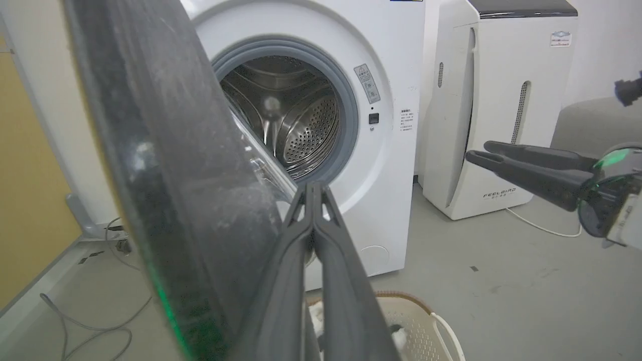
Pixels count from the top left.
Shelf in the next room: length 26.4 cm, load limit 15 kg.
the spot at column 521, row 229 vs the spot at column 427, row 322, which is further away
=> The spot at column 521, row 229.
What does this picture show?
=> It shows robot grippers in front of an open white washing machine, with a basket on the floor and another white appliance nearby.
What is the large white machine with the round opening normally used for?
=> It is normally used for washing clothes.
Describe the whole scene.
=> A white front-loading washing machine stands on a grey floor with its round door open, showing a metal drum inside. A white appliance stands to its right, and a light-coloured basket sits on the floor in front. Dark gripper fingers reach in from the bottom, another dark gripper is visible at the right, and a large dark, blurry object covers much of the left side.
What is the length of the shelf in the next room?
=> 26.4 cm
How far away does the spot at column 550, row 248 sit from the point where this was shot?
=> 29.6 inches.
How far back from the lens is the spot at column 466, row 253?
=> 30.9 inches.
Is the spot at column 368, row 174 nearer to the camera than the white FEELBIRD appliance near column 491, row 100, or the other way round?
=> The spot at column 368, row 174.
